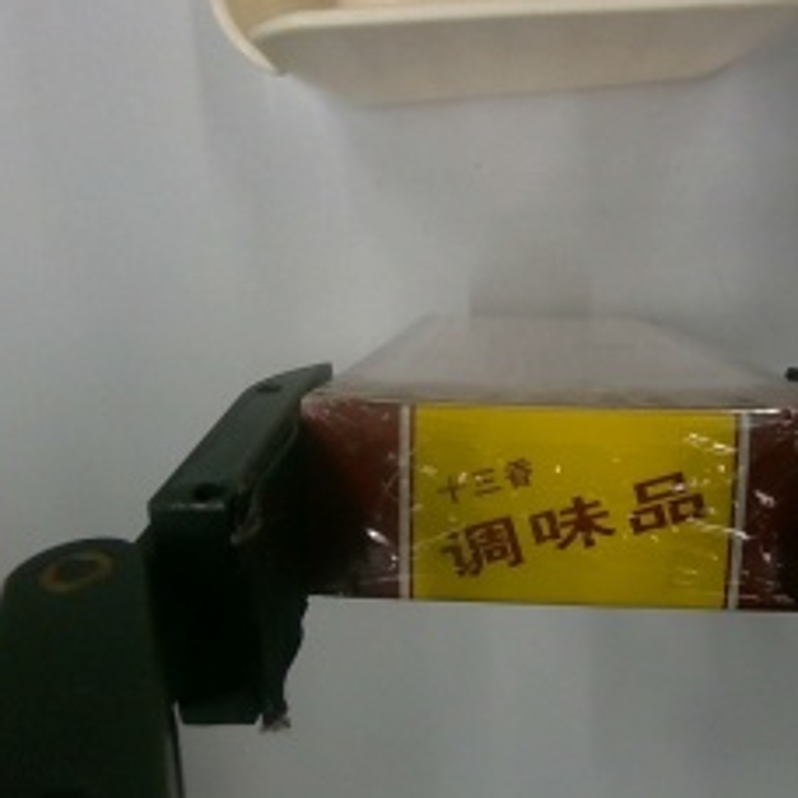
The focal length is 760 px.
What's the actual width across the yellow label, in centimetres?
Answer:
~2.1 cm.
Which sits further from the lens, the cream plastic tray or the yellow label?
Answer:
The cream plastic tray.
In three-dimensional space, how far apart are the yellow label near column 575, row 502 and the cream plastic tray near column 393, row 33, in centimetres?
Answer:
~9.9 cm.
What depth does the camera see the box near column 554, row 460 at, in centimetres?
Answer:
~8.0 cm.
